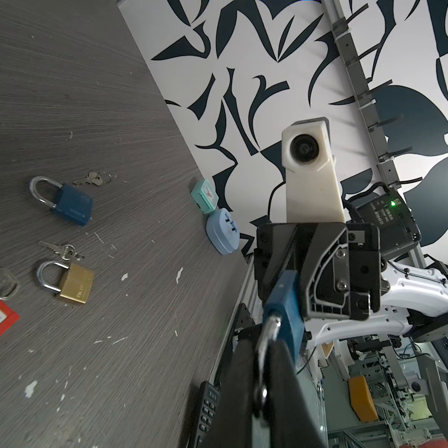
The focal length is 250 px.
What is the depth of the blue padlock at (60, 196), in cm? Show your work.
Real size ≈ 3.3 cm
Opposite edges: (53, 211), (68, 184)
Size in pixels = √((68 − 53)² + (211 − 184)²) = 31 px
Distance = focal length × real size / size in pixels = 250 × 3.3 / 31 = 26.6 cm
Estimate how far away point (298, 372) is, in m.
0.766
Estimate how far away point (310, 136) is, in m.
0.182
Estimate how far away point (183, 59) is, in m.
0.655
